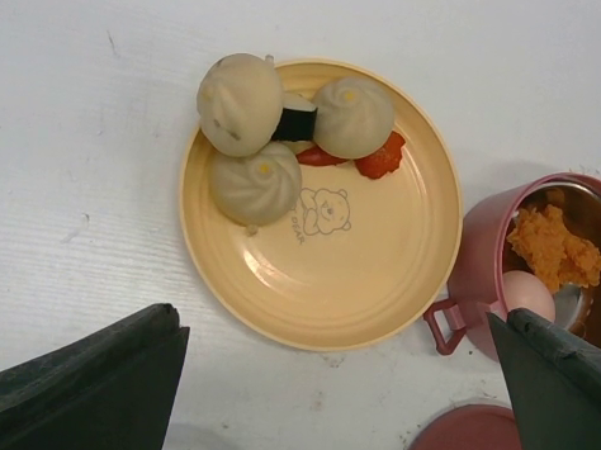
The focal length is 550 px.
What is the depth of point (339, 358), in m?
0.388
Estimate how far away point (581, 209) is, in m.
0.434
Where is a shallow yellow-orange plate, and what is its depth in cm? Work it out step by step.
Position in the image: (327, 280)
Opposite edges: (217, 296), (431, 125)
Size in the image = √((431 - 217)² + (296 - 125)²) = 274 px
Actual size ≈ 19.8 cm
Distance = focal length × actual size / size in the image = 550 × 19.8 / 274 = 39.7 cm
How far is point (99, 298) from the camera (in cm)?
33.7
